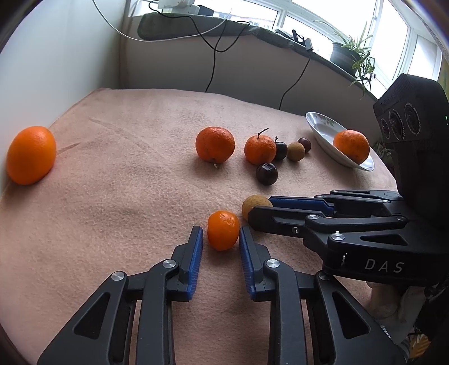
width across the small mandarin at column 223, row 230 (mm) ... 22
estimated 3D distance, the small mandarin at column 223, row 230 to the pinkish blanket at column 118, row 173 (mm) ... 113
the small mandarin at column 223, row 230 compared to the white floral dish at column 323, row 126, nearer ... small mandarin
